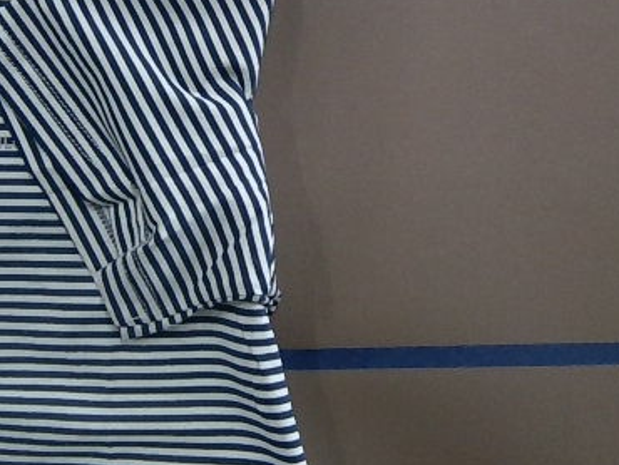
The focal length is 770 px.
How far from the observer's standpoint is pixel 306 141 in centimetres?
34.5

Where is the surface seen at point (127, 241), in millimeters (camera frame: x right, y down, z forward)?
(-80, 4, 340)

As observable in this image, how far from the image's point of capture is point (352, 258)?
34.8 centimetres

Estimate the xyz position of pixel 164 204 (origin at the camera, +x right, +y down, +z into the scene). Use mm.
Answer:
(-61, -12, 323)

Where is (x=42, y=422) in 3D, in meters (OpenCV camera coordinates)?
(-0.120, 0.085, 0.351)

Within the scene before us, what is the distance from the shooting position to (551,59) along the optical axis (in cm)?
33.7

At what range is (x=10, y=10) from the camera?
341mm

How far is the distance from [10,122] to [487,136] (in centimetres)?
21.3

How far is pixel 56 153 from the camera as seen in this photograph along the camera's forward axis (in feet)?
1.119

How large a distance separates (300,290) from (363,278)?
0.029 metres

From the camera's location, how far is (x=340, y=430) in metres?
0.352

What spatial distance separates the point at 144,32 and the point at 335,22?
8.5 cm

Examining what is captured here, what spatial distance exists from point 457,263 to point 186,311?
12.1 cm

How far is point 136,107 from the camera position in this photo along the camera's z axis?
1.062ft

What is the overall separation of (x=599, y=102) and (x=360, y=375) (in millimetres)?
159

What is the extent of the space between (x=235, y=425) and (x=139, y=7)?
189mm

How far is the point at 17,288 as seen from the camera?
34.7cm

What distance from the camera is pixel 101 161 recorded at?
34.1 centimetres
